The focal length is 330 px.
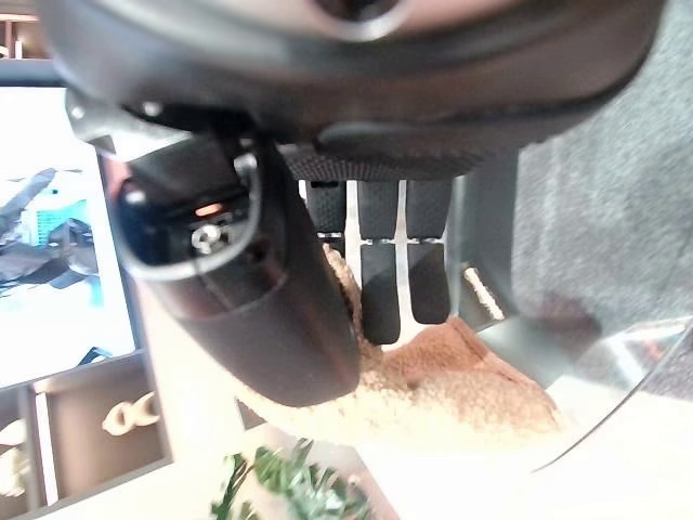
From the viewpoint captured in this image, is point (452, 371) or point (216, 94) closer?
point (216, 94)

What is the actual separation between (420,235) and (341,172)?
5.7 centimetres

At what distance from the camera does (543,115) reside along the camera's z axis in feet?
0.169

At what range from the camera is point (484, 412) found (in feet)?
0.389

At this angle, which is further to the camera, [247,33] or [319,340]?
[319,340]

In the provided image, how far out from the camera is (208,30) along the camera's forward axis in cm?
4.1

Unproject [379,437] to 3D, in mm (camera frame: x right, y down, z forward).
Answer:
(12, 61, 119)

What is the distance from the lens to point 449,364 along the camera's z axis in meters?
0.128

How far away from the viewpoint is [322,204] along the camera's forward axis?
5.00 inches

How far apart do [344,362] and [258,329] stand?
3.1cm

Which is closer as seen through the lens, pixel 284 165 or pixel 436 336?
pixel 284 165

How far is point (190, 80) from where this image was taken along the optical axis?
4.7 cm

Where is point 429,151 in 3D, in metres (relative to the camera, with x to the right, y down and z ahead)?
(0.017, -0.023, 0.065)

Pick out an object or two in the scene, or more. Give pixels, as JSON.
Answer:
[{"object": "cloth", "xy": [466, 391]}]

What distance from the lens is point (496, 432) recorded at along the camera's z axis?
0.118 m

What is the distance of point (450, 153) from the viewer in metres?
0.065

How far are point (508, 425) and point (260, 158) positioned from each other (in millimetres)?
121

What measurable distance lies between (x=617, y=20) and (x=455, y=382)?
111mm
